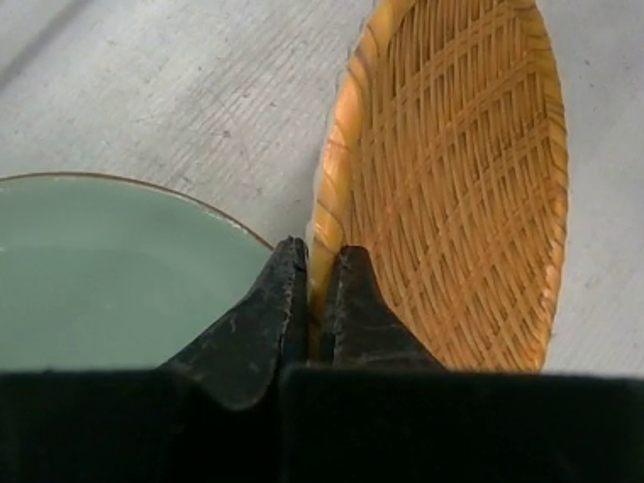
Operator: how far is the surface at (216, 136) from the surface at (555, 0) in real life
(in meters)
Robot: 0.162 meters.
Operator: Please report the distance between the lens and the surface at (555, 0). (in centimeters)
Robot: 28.5 centimeters.
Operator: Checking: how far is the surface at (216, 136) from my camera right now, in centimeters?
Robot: 26.1 centimeters.
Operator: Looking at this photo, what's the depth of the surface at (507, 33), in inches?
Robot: 8.1 inches.
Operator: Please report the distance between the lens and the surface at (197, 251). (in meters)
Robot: 0.243 meters.
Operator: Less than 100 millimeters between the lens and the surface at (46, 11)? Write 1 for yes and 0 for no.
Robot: 0
